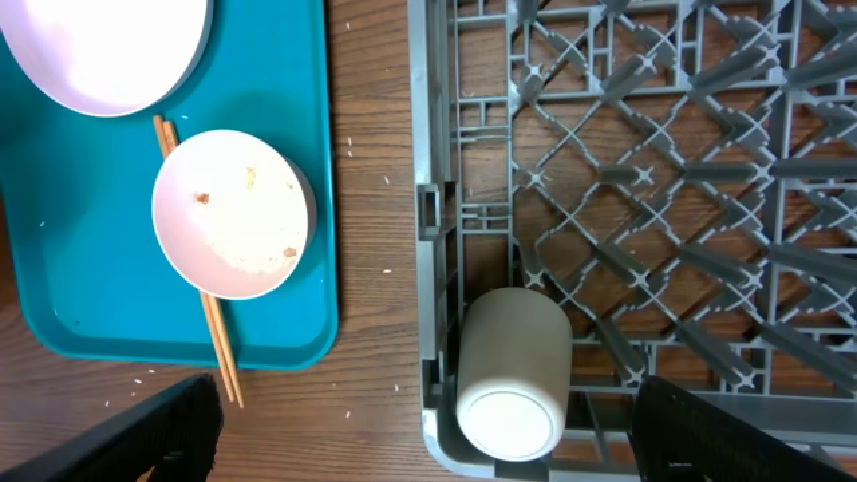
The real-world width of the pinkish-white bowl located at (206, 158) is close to 12 cm.
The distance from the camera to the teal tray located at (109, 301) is 39 cm.
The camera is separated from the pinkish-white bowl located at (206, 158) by 32 cm.
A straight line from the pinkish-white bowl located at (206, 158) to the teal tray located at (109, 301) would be 19 cm long.
